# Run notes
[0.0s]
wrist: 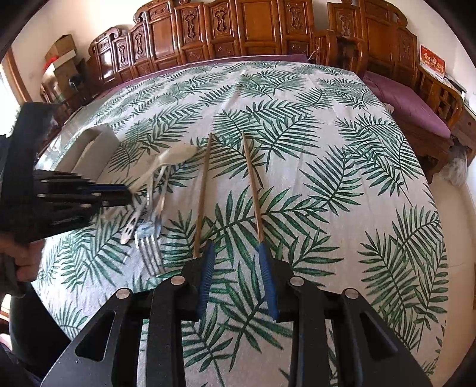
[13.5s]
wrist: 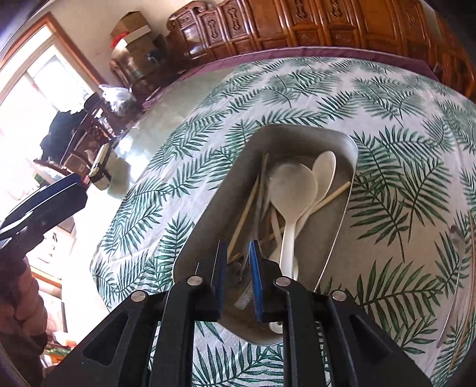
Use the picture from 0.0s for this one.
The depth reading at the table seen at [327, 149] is 221 mm.
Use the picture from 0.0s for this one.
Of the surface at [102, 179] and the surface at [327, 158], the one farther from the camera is the surface at [102, 179].
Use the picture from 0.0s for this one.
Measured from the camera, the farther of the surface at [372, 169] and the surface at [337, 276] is the surface at [372, 169].
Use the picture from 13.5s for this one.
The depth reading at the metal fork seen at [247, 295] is 168 mm.
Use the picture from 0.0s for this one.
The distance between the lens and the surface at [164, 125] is 304 mm.
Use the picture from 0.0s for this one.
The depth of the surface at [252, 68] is 439 mm.
